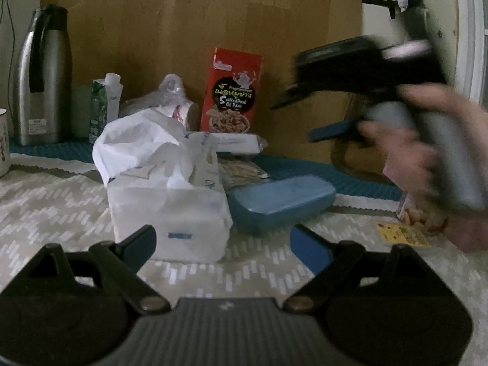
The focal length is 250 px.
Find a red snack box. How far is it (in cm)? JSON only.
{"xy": [230, 90], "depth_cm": 38.6}
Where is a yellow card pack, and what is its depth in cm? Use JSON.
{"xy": [402, 235], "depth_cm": 22.8}
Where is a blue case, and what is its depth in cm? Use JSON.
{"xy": [281, 201], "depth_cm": 23.1}
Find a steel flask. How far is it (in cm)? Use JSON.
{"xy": [42, 74], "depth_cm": 31.2}
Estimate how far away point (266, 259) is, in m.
0.195
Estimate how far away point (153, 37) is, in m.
0.440
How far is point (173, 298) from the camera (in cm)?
14.5
